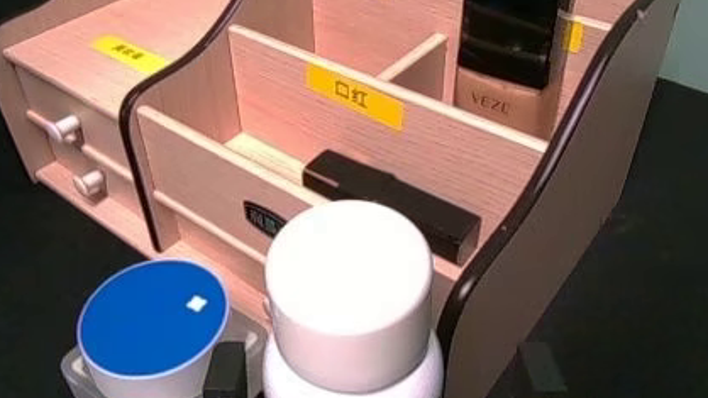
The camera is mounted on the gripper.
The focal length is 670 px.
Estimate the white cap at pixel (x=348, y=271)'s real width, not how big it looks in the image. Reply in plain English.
3.3 cm, roughly.

